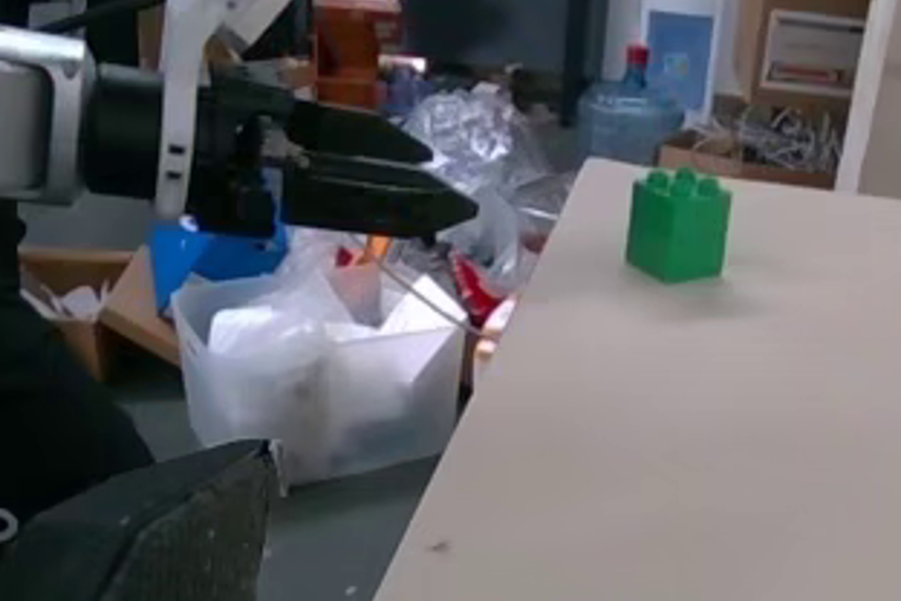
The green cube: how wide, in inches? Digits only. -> 1.8
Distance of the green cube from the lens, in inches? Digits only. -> 20.2
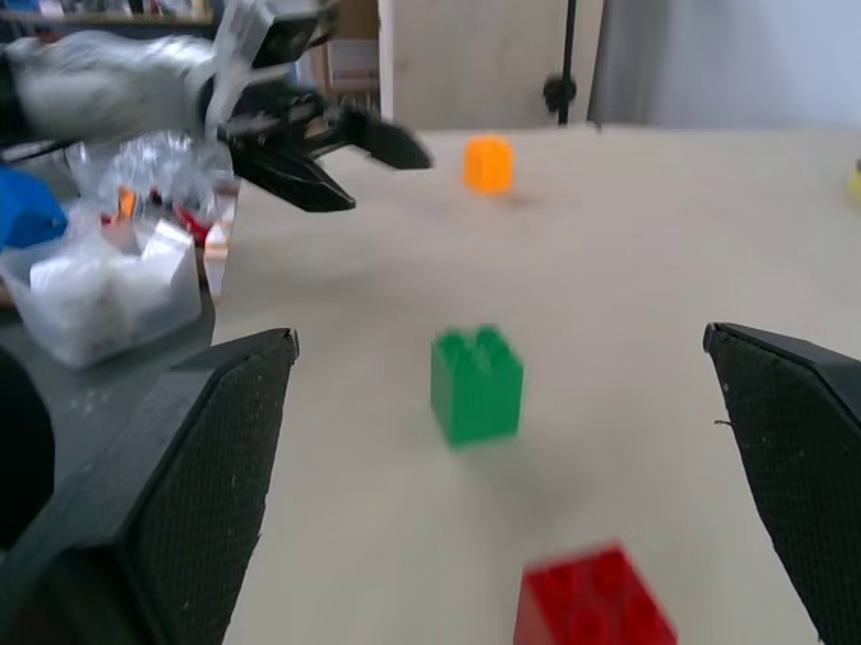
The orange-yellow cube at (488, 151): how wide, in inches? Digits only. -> 1.7
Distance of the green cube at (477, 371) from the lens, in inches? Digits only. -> 9.7
